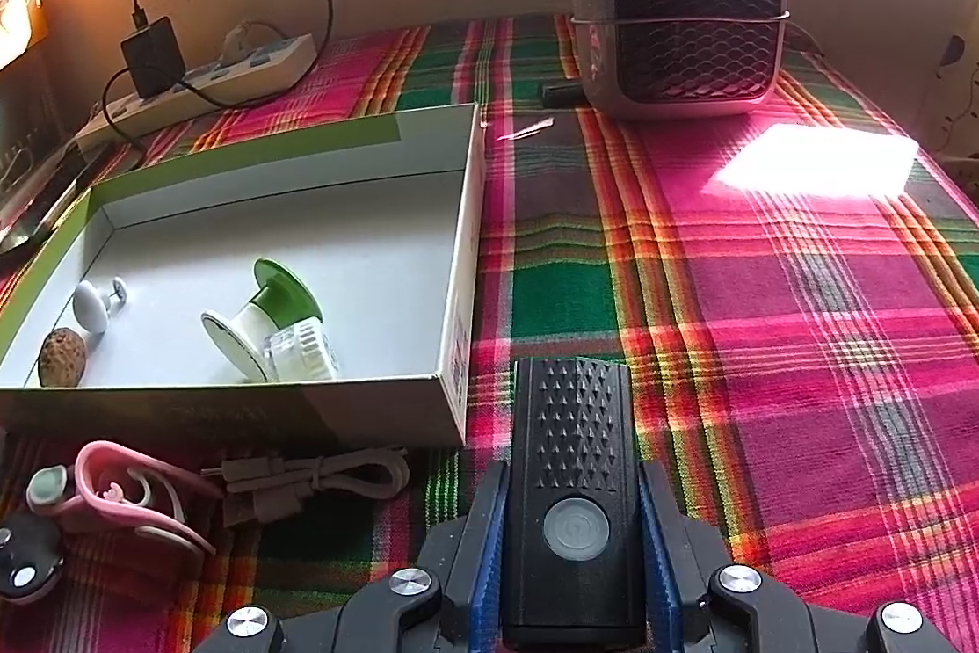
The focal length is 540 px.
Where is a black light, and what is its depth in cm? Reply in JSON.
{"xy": [571, 482], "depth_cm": 10.6}
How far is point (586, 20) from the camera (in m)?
0.236
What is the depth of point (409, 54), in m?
0.381
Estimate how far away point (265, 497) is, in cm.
13.4
